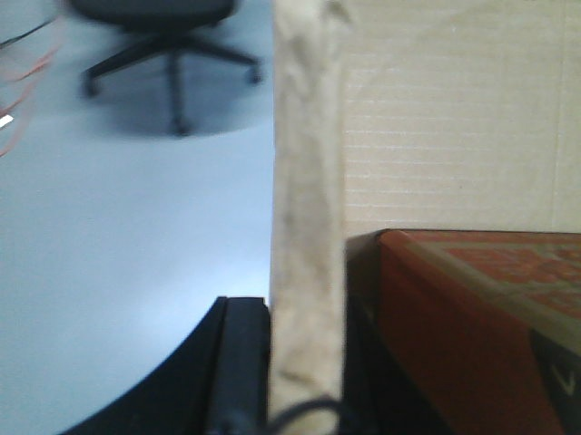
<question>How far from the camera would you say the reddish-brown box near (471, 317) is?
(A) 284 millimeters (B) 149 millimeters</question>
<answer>B</answer>
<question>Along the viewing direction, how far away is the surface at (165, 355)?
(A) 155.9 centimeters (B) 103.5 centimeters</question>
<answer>B</answer>
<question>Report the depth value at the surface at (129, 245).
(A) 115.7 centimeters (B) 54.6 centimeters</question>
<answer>A</answer>
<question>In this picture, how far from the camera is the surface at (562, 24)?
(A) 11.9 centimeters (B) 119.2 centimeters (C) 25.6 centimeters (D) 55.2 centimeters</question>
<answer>C</answer>
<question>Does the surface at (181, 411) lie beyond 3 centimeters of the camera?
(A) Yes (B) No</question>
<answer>A</answer>
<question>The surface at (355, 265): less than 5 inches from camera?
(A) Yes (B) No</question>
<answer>B</answer>
